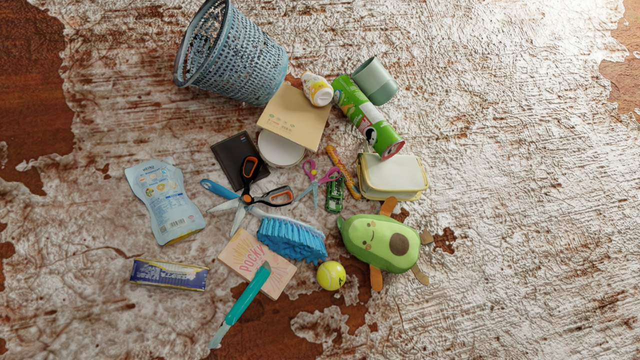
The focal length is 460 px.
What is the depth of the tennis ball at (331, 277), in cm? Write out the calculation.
Edge pixels: (331, 260), (331, 290)
True size across the view ≈ 6.7 cm
Apparent size = 290 - 260 = 30 px
Depth = focal length · true size / apparent size = 460 · 6.7 / 30 = 102.7 cm
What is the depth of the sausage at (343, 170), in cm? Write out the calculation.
Edge pixels: (327, 144), (359, 199)
True size across the view ≈ 15.5 cm
Apparent size = √((359 - 327)² + (199 - 144)²) = 64 px
Depth = focal length · true size / apparent size = 460 · 15.5 / 64 = 111.4 cm
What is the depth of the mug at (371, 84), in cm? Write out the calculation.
Edge pixels: (361, 64), (390, 99)
True size across the view ≈ 11.9 cm
Apparent size = √((390 - 361)² + (99 - 64)²) = 45 px
Depth = focal length · true size / apparent size = 460 · 11.9 / 45 = 121.6 cm
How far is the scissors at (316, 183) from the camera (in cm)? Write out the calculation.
Edge pixels: (309, 159), (297, 201)
True size across the view ≈ 10.3 cm
Apparent size = √((309 - 297)² + (201 - 159)²) = 44 px
Depth = focal length · true size / apparent size = 460 · 10.3 / 44 = 107.7 cm
